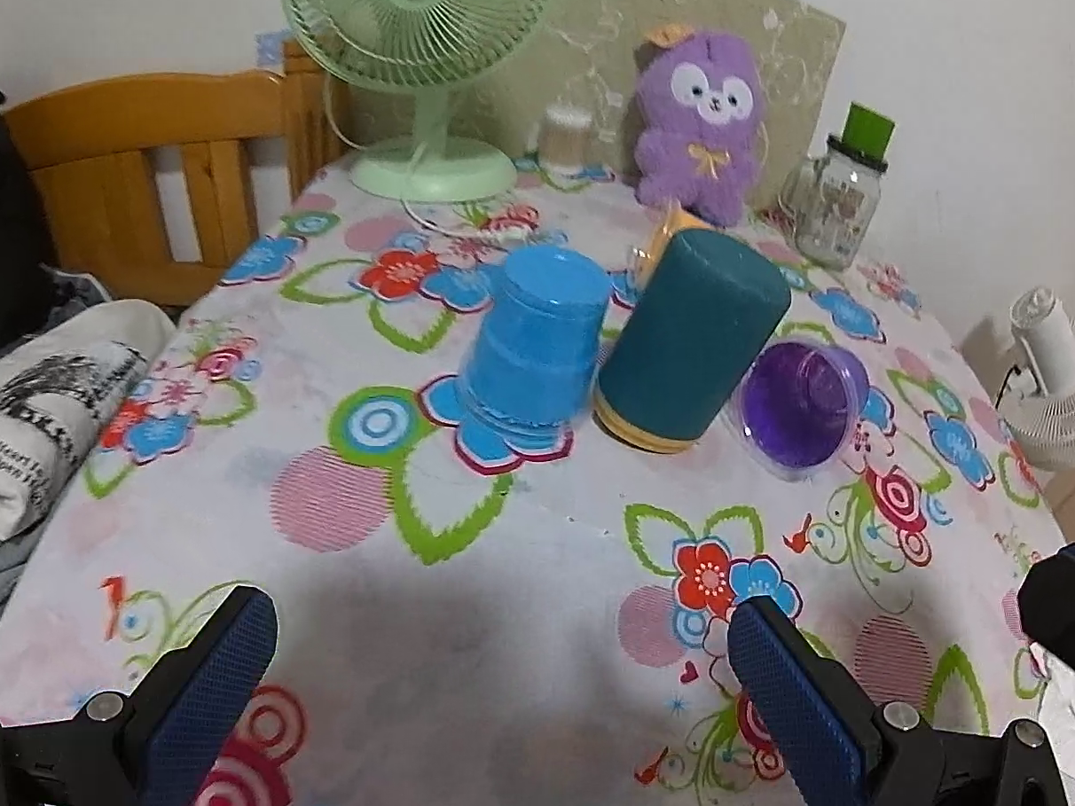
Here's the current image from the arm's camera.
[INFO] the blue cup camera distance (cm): 25.4
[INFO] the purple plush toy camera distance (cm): 44.8
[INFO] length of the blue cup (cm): 9.5
